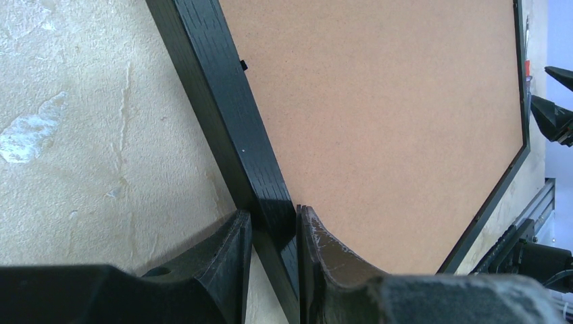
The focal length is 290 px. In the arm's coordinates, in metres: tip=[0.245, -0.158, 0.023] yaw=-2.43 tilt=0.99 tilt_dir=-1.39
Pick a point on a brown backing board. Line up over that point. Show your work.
Brown backing board: at (382, 79)
Where the gripper would land: (275, 213)
Gap right in the image ≈ 0.087 m
Gap up in the image ≈ 0.082 m
Image right, in the arm's axes = (cos(yaw), sin(yaw)) = (cos(-2.43), sin(-2.43)) = (-0.757, -0.653)
Image up, in the arm's axes = (-sin(yaw), cos(yaw)) = (0.653, -0.757)
Move = gap right · image right + gap up · image up = 0.087 · (-0.757, -0.653) + 0.082 · (0.653, -0.757) = (-0.012, -0.119) m
Target = tip + move = (0.245, -0.158) + (-0.012, -0.119) = (0.233, -0.277) m
Distance to move = √((-0.012)² + (-0.119)²) = 0.120 m
Lined up already (within 0.02 m)? 0.120 ≥ 0.02, so no
